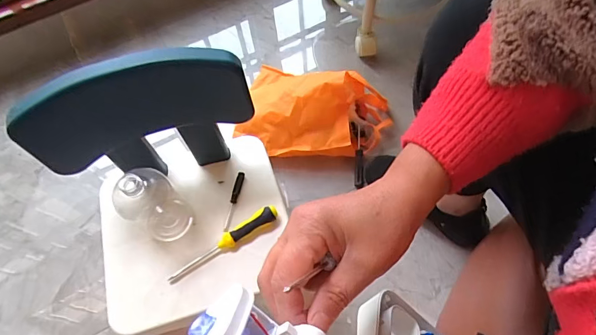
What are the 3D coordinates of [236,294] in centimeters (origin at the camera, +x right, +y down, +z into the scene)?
(-7.8, 16.1, 50.1)

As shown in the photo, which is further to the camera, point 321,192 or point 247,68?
point 247,68

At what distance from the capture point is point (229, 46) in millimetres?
1470

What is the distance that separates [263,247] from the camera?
52.1 cm

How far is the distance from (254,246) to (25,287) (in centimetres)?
52.7

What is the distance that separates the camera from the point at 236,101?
0.473 metres

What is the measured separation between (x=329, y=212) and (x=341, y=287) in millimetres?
47

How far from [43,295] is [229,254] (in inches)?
18.14

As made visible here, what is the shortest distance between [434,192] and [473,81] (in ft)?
0.281

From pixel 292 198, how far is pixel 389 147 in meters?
0.236

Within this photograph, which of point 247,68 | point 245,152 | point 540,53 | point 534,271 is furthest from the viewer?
point 247,68

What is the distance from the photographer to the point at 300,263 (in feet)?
0.775

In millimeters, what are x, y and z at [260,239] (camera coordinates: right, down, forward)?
(-50, 95, 522)

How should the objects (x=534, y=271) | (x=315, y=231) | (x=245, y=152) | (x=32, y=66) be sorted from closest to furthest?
(x=315, y=231) < (x=534, y=271) < (x=245, y=152) < (x=32, y=66)

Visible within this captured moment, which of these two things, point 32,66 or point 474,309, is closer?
point 474,309

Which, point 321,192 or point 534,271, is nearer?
point 534,271

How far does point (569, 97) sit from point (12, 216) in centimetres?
95.5

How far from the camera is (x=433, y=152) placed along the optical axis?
10.59 inches

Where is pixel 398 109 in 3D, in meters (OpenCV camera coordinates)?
(0.231, -0.133, 0.893)

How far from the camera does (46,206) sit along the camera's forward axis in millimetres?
824

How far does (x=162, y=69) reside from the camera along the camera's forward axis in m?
0.413

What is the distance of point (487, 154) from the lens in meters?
0.278

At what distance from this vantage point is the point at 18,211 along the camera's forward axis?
0.820 metres
